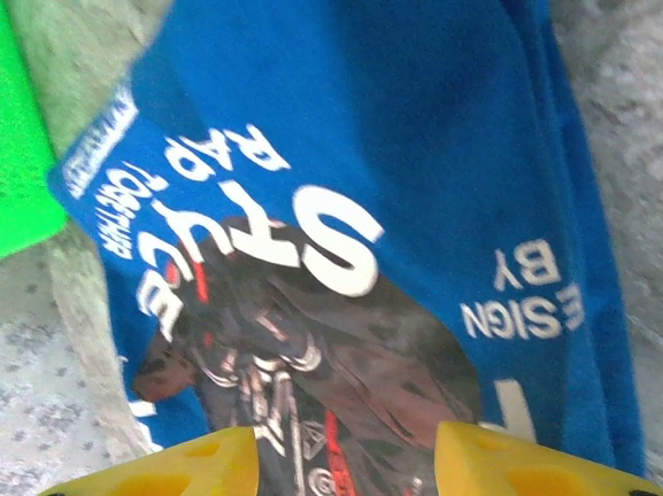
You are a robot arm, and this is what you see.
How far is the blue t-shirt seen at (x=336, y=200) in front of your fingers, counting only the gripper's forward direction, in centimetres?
3.5 centimetres ahead.
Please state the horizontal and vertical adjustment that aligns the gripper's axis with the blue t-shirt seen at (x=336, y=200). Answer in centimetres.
The gripper should go 0.2 centimetres left and 4.3 centimetres up.
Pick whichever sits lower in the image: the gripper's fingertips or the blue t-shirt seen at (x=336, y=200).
In the image, the gripper's fingertips appear lower than the blue t-shirt seen at (x=336, y=200).
